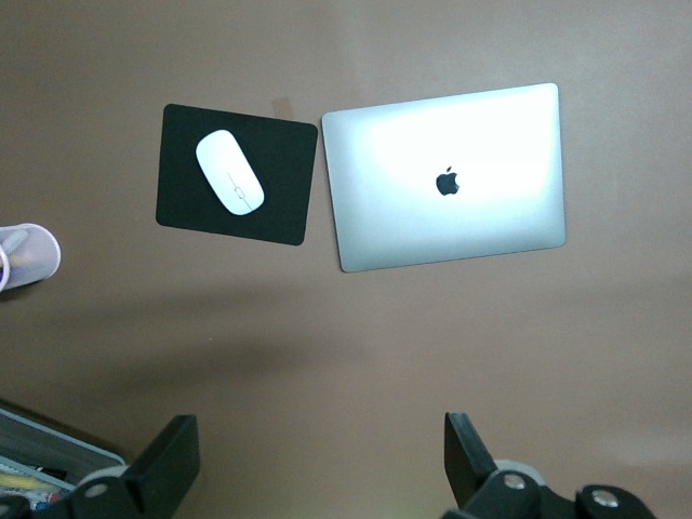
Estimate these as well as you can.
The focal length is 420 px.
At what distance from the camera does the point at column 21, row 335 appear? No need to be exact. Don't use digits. sixty-one centimetres
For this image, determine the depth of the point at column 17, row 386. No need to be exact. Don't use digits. sixty-two centimetres
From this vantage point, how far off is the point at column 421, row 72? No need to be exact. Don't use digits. fifty-three centimetres
